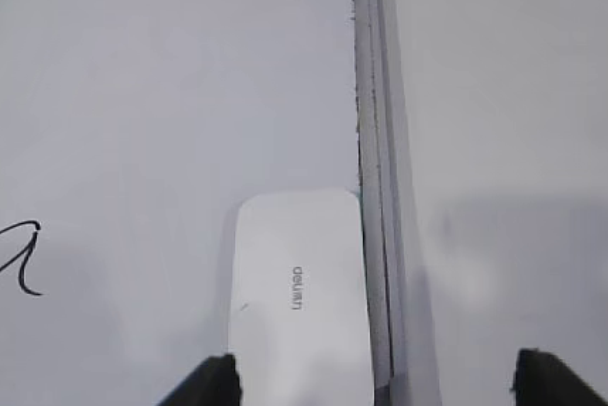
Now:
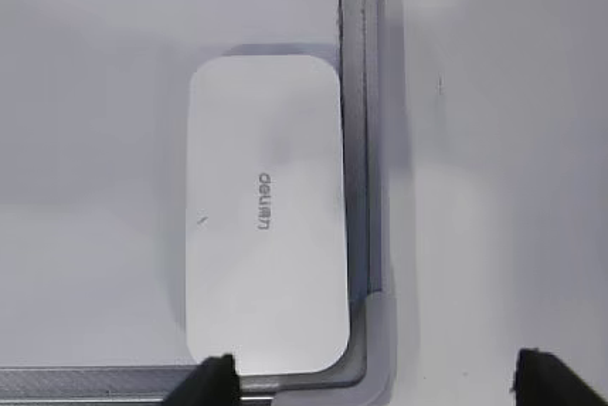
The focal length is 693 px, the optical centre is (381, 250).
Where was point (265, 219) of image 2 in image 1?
[298, 301]
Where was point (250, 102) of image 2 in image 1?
[286, 221]
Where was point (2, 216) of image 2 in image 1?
[71, 334]
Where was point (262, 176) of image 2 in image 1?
[296, 269]
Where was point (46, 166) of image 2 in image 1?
[113, 293]
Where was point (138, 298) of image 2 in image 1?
hidden
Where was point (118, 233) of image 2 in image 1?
[170, 342]
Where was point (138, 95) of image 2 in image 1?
[194, 237]
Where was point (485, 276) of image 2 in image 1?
[502, 366]
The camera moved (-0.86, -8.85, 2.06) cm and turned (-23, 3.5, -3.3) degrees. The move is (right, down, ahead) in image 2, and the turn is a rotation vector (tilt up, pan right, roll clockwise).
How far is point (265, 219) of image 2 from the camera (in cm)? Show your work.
Match in image 1: (298, 301)
Lens distortion: small
With the camera's turn undone = (298, 301) rotated by (23, -3.5, 3.3) degrees = (254, 7)
Parallax in y = 7 − 219 = -212 px
Pixels from centre = 7 − 250 = -243 px
Depth = (focal length × move down − pixels from centre × move ahead) / parallax = (693 × (-8.85) − (-243) × 2.06) / (-212) = (-6133.05 − (-500.58)) / (-212) = -5632.47 / (-212) = 26.6 cm
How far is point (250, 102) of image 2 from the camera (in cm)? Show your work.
Match in image 1: (286, 221)
Lens distortion: small
With the camera's turn undone = (286, 221) rotated by (23, -3.5, 3.3) degrees = (240, -89)
Parallax in y = -89 − 102 = -191 px
Pixels from centre = -89 − 250 = -339 px
Depth = (focal length × move down − pixels from centre × move ahead) / parallax = (693 × (-8.85) − (-339) × 2.06) / (-191) = (-6133.05 − (-698.34)) / (-191) = -5434.71 / (-191) = 28.5 cm
